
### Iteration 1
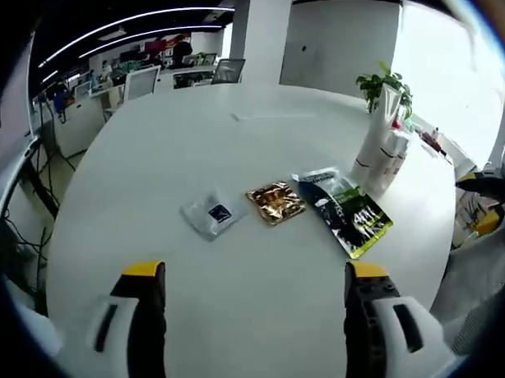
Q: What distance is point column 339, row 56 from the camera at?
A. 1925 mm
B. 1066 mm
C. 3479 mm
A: A.

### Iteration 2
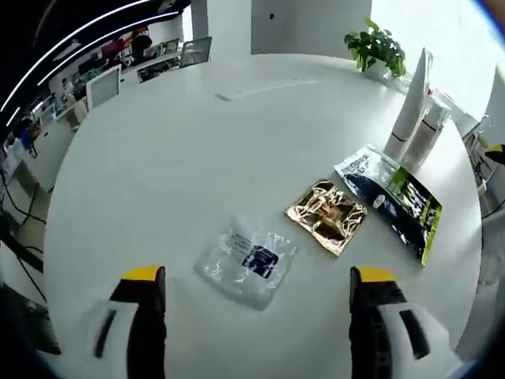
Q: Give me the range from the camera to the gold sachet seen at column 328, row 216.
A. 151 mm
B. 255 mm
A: A.
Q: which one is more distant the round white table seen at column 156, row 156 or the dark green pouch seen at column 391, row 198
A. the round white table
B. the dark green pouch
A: A.
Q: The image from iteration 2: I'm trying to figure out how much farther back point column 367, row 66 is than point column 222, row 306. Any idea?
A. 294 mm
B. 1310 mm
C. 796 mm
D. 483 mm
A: D.
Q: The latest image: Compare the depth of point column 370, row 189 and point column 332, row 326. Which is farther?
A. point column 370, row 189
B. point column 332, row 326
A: A.
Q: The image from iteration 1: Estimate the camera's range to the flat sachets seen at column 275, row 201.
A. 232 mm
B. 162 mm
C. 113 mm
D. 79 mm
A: A.
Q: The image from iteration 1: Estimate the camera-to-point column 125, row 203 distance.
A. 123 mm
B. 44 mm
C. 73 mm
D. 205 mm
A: D.
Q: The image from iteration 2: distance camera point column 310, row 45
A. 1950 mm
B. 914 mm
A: A.
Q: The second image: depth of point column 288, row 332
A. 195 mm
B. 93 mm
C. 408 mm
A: B.
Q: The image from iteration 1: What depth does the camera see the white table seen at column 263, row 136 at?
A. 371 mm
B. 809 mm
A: A.
